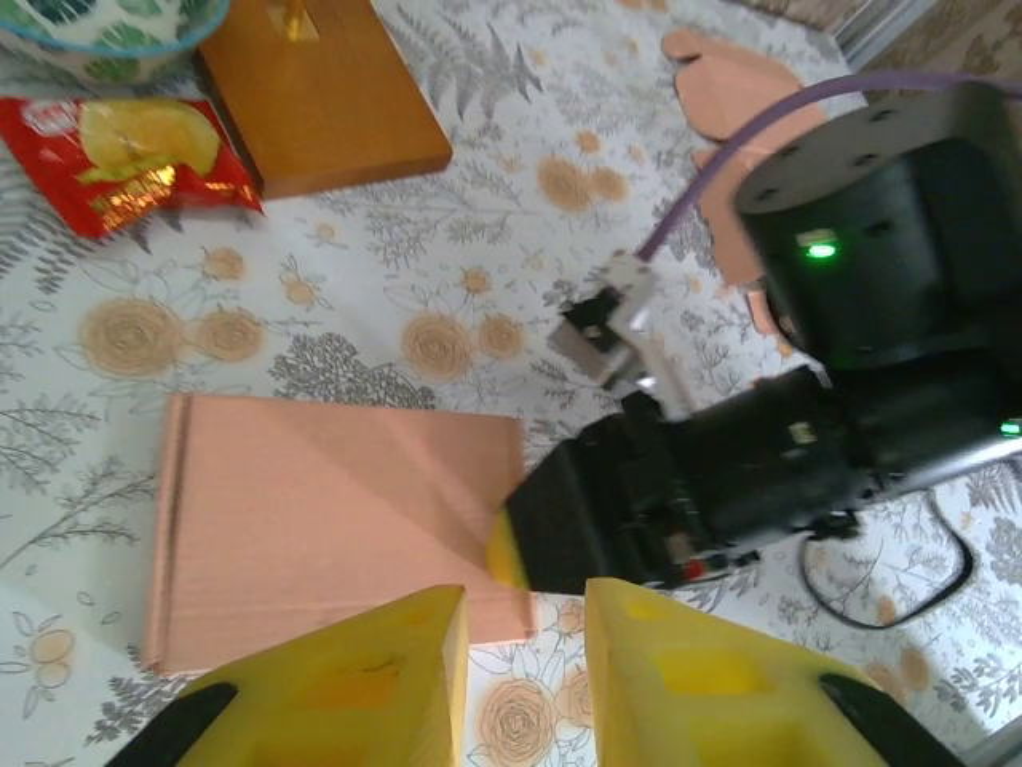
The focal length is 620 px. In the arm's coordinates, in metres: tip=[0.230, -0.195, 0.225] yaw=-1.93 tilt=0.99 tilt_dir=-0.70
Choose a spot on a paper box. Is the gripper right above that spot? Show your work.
Paper box: pixel (320, 512)
Going straight down, the gripper lands at: (303, 663)
Offset right in the image ≈ -0.007 m (as if seen from straight overhead; perspective puts the point's pixel right of the landing spot)
Offset up in the image ≈ 0.056 m
Image right, in the arm's axes = (cos(yaw), sin(yaw)) = (cos(-1.93), sin(-1.93)) = (-0.352, -0.936)
Image up, in the arm's axes = (-sin(yaw), cos(yaw)) = (0.936, -0.352)
Move = offset right × image right + offset up × image up = -0.007 × (-0.352, -0.936) + 0.056 × (0.936, -0.352) = (0.055, -0.013) m
Goal = tip + move = (0.230, -0.195) + (0.055, -0.013) = (0.285, -0.208) m
Length of the move = √(0.055² + (-0.013)²) = 0.057 m
Lined up (within 0.02 m)? 0.057 ≥ 0.02, so no
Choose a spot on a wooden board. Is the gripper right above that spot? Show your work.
Wooden board: pixel (310, 82)
Going straight down, the gripper lands at: (303, 663)
Offset right in the image ≈ -0.045 m
Offset up in the image ≈ 0.304 m
Image right, in the arm's axes = (cos(yaw), sin(yaw)) = (cos(-1.93), sin(-1.93)) = (-0.352, -0.936)
Image up, in the arm's axes = (-sin(yaw), cos(yaw)) = (0.936, -0.352)
Move = offset right × image right + offset up × image up = -0.045 × (-0.352, -0.936) + 0.304 × (0.936, -0.352) = (0.300, -0.065) m
Goal = tip + move = (0.230, -0.195) + (0.300, -0.065) = (0.530, -0.260) m
Length of the move = √(0.300² + (-0.065)²) = 0.307 m
Lined up (within 0.02 m)? 0.307 ≥ 0.02, so no
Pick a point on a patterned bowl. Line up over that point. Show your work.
Patterned bowl: pixel (96, 32)
Going straight down, the gripper lands at: (303, 663)
Offset right in the image ≈ -0.148 m
Offset up in the image ≈ 0.292 m
Image right, in the arm's axes = (cos(yaw), sin(yaw)) = (cos(-1.93), sin(-1.93)) = (-0.352, -0.936)
Image up, in the arm's axes = (-sin(yaw), cos(yaw)) = (0.936, -0.352)
Move = offset right × image right + offset up × image up = -0.148 × (-0.352, -0.936) + 0.292 × (0.936, -0.352) = (0.325, 0.036) m
Goal = tip + move = (0.230, -0.195) + (0.325, 0.036) = (0.555, -0.159) m
Length of the move = √(0.325² + 0.036²) = 0.327 m
Lined up to begin with (within 0.02 m)? 0.327 ≥ 0.02, so no
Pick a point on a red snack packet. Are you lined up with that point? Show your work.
Red snack packet: pixel (136, 158)
Going straight down, the gripper lands at: (303, 663)
Offset right in the image ≈ -0.111 m
Offset up in the image ≈ 0.213 m
Image right, in the arm's axes = (cos(yaw), sin(yaw)) = (cos(-1.93), sin(-1.93)) = (-0.352, -0.936)
Image up, in the arm's axes = (-sin(yaw), cos(yaw)) = (0.936, -0.352)
Move = offset right × image right + offset up × image up = -0.111 × (-0.352, -0.936) + 0.213 × (0.936, -0.352) = (0.238, 0.029) m
Goal = tip + move = (0.230, -0.195) + (0.238, 0.029) = (0.468, -0.166) m
Length of the move = √(0.238² + 0.029²) = 0.240 m
Lined up (within 0.02 m)? 0.240 ≥ 0.02, so no
